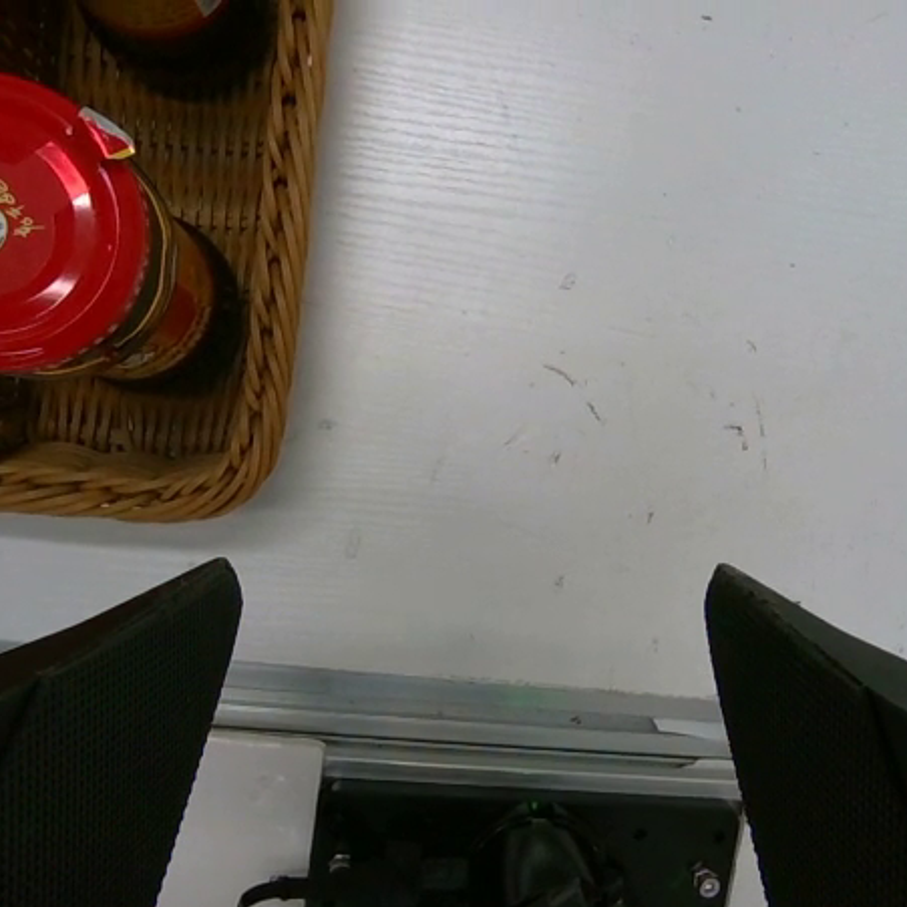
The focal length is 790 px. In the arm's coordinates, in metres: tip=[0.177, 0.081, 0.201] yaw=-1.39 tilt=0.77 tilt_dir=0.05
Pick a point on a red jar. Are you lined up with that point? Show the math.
Red jar: at (23, 252)
Going straight down, the gripper lands at: (432, 476)
Error right in the picture ≈ -0.097 m
Error up in the picture ≈ 0.065 m
Picture right, in the arm's axes = (cos(yaw), sin(yaw)) = (cos(-1.39), sin(-1.39)) = (0.180, -0.984)
Picture up, in the arm's axes = (-sin(yaw), cos(yaw)) = (0.984, 0.180)
Move = error right · picture right + error up · picture up = -0.097 · (0.180, -0.984) + 0.065 · (0.984, 0.180) = (0.046, 0.107) m
Goal = tip + move = (0.177, 0.081) + (0.046, 0.107) = (0.223, 0.188) m
Distance to move = √(0.046² + 0.107²) = 0.116 m
Lined up (within 0.02 m)? 0.116 ≥ 0.02, so no
